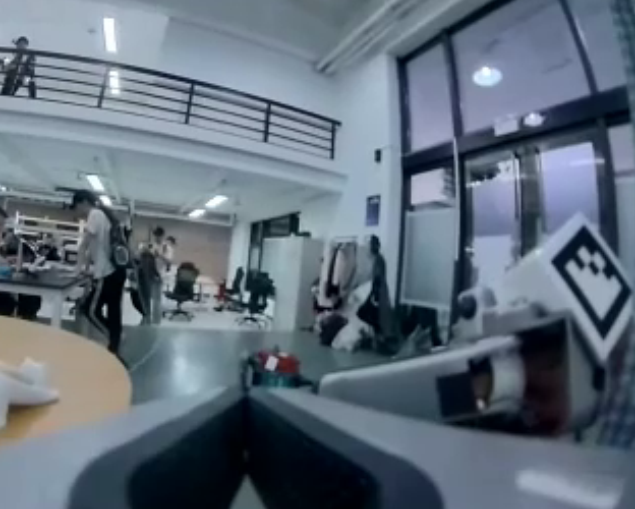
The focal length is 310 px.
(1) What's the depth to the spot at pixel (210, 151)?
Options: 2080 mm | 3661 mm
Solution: 3661 mm
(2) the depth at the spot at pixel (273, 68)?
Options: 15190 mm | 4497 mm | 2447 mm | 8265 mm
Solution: 4497 mm
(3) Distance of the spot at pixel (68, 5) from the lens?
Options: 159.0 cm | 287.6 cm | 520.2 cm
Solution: 287.6 cm
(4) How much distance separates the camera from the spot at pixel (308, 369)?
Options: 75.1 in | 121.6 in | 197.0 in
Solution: 121.6 in
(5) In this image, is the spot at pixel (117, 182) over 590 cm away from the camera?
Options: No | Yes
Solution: No
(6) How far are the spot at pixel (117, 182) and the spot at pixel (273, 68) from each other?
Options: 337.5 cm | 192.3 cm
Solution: 337.5 cm
